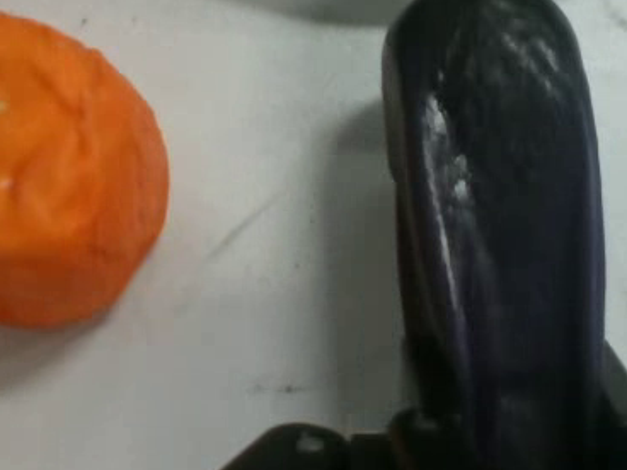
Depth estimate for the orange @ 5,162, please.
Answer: The camera is 18cm from the orange @ 5,162.
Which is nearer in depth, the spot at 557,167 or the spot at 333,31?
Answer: It's the spot at 557,167.
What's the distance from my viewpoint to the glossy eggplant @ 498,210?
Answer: 17cm or so.
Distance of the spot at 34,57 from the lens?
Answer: It's about 19cm away.
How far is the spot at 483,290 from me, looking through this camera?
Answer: Roughly 16cm.
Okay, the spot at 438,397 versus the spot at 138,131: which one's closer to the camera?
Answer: The spot at 438,397 is nearer the lens.
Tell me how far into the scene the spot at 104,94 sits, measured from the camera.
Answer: Around 19cm.
